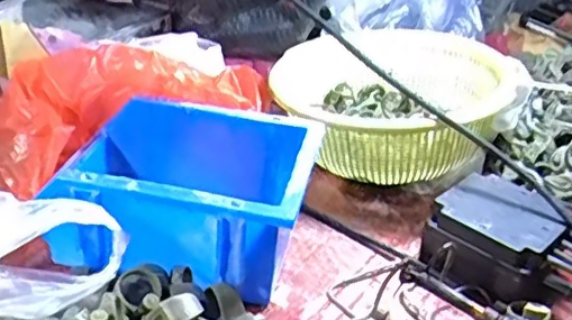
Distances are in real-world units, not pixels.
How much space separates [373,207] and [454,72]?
16.1cm

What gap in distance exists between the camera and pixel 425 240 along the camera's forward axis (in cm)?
46.8

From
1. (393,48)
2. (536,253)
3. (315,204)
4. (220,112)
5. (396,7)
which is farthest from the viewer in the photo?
(396,7)

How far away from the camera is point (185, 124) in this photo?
49.2 centimetres

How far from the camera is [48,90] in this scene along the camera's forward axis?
1.603 feet

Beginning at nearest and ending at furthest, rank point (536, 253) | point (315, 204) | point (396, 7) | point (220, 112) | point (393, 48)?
point (536, 253) < point (220, 112) < point (315, 204) < point (393, 48) < point (396, 7)

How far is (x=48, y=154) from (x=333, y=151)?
209mm

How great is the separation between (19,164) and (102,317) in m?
0.20

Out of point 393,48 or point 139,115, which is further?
point 393,48

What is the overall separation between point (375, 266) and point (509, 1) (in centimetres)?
54.0

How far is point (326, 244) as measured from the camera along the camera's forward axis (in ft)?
1.59

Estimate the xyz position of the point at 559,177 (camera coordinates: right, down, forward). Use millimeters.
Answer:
(227, 15, 550)

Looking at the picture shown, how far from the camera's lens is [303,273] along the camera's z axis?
0.46m

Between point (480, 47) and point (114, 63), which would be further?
point (480, 47)

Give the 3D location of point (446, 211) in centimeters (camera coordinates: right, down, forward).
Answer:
(10.8, 3.5, 44.7)

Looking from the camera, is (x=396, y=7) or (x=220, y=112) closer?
(x=220, y=112)

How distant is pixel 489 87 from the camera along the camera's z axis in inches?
22.64

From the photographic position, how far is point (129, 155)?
507 mm

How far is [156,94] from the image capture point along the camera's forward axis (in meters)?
0.48

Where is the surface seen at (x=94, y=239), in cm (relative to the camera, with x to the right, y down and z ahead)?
(-11.5, 4.8, 40.3)

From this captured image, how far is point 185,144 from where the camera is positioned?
0.50 m

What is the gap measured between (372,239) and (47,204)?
0.23 meters

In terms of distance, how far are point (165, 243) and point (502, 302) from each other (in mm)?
219
